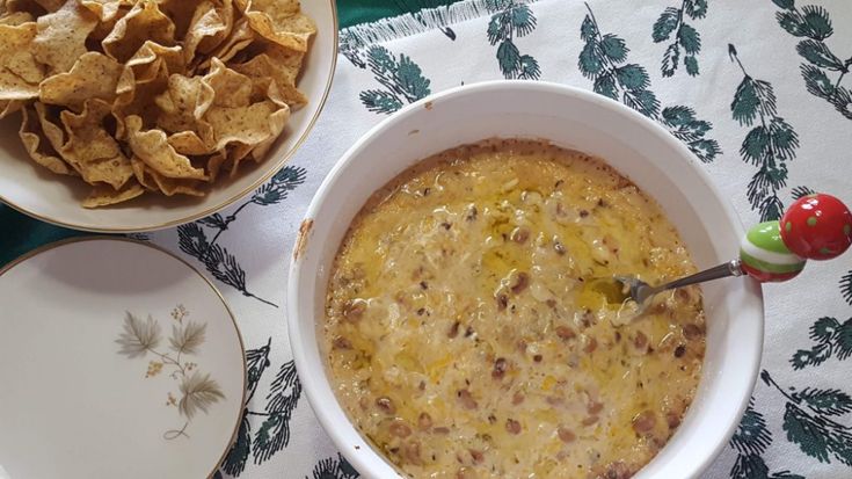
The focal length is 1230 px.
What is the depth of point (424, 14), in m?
0.827
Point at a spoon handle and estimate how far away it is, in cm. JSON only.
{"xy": [706, 275], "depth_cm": 67.4}
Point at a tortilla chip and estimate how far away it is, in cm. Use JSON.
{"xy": [94, 146], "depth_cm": 73.6}
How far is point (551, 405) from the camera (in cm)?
69.5
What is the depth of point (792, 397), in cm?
74.2
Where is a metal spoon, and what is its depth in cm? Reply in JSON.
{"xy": [650, 291], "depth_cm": 70.6}
